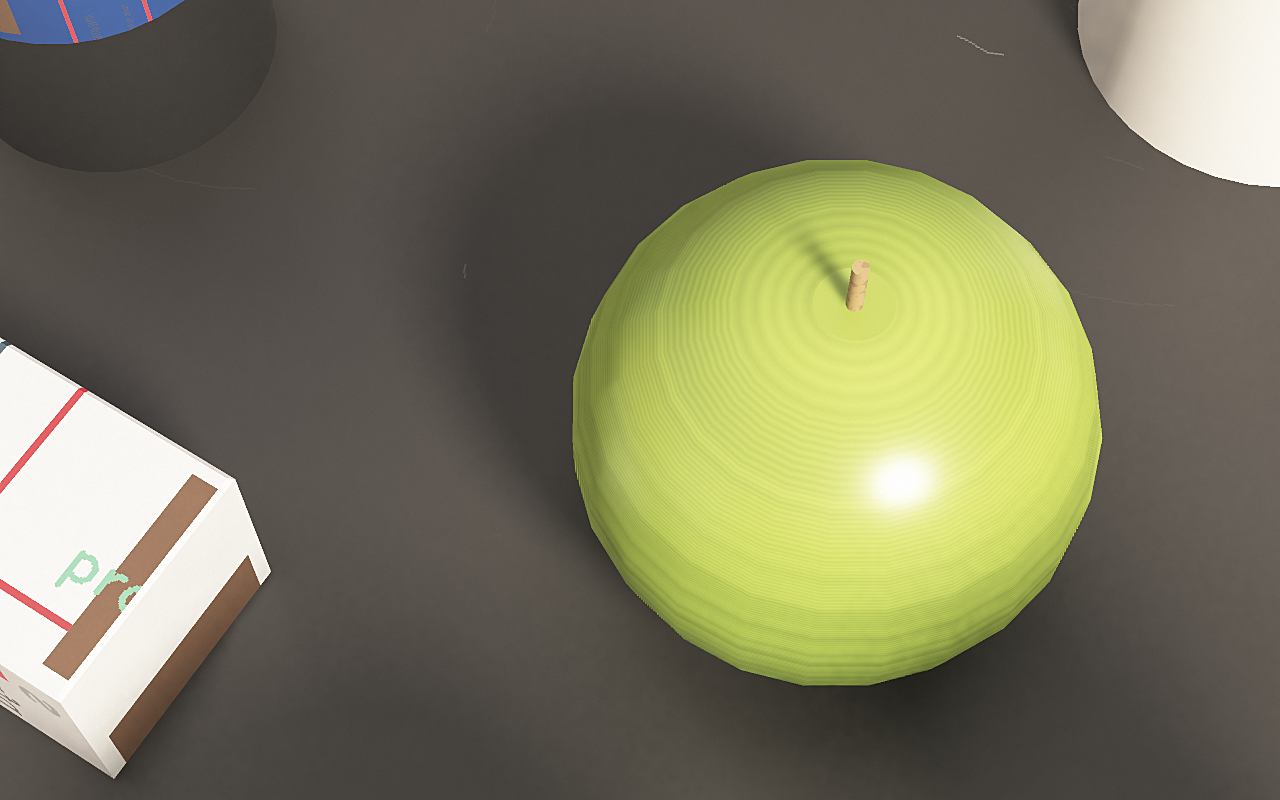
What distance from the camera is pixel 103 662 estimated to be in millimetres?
330

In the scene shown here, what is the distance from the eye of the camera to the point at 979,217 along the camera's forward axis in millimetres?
329

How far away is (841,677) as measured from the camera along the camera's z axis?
0.33m

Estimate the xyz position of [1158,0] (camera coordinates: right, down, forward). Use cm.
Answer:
(9.0, -6.9, 38.3)

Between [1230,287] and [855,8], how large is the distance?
8.9 centimetres

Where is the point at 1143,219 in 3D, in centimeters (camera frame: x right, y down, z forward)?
(9.2, -3.3, 40.5)

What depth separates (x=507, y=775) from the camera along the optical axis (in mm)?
358

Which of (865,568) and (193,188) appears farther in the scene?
(193,188)

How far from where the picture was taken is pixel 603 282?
399 millimetres

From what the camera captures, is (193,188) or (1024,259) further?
(193,188)

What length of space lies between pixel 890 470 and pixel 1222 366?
4.35 inches

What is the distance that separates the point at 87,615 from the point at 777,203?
0.12 m

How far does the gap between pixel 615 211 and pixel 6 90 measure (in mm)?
110

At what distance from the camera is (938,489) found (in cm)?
30.7

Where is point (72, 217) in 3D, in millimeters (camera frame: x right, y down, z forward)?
(-103, -33, 405)

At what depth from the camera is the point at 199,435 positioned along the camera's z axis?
385mm

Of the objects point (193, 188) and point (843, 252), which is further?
point (193, 188)

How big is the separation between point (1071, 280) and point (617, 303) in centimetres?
10.6

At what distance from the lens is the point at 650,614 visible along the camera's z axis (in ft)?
1.22

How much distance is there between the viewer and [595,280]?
0.40 metres

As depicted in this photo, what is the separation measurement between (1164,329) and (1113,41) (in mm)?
54
